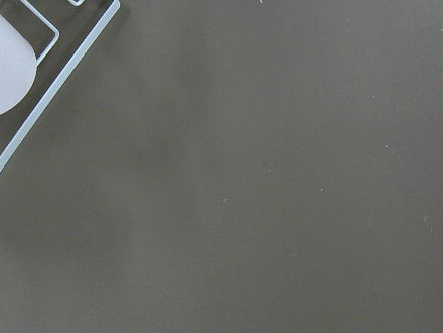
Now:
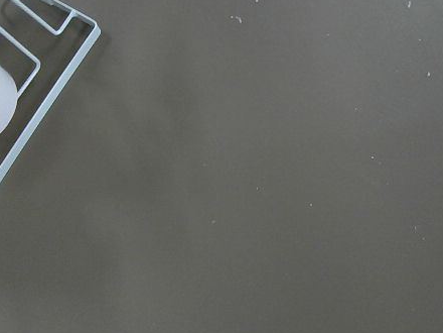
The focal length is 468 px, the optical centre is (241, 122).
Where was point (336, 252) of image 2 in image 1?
[343, 238]
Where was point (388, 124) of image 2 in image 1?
[403, 114]
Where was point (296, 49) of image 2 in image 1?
[315, 33]
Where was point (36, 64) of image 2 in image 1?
[55, 33]
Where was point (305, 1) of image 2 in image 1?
out of view
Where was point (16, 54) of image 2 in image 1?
[35, 23]
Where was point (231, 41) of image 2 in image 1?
[249, 21]
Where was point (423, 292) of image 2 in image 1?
[426, 282]
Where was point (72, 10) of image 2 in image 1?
out of view
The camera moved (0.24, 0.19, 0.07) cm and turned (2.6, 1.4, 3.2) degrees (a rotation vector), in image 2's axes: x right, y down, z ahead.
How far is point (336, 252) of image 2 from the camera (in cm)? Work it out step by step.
Match in image 1: (343, 238)
Lens distortion: small
With the camera's turn undone = (343, 238) rotated by (-2.6, -1.4, -3.2) degrees = (339, 255)
Disparity in x = 339 - 336 = 3 px, too small to triangulate
Depth by eye: about 39.0 cm
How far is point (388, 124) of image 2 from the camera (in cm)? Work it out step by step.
Match in image 1: (403, 114)
Lens distortion: small
With the camera's turn undone = (403, 114) rotated by (-2.6, -1.4, -3.2) degrees = (390, 127)
Disparity in y = 127 - 124 = 3 px, too small to triangulate
Depth by eye: about 41.8 cm
